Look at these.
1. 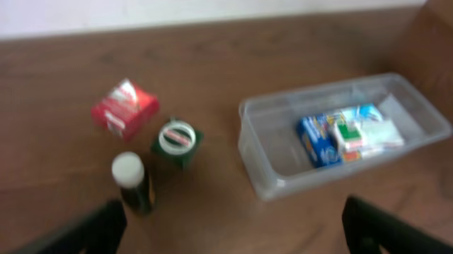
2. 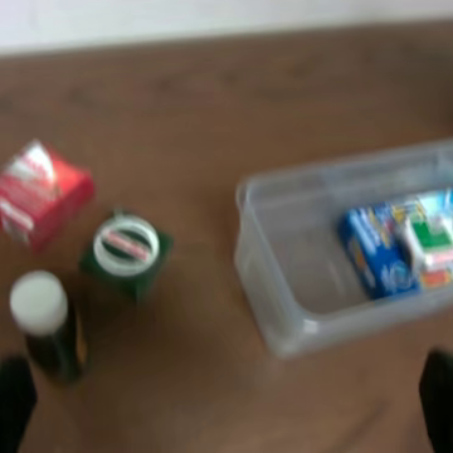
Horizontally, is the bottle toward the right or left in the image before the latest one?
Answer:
left
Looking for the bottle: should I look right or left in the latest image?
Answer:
left
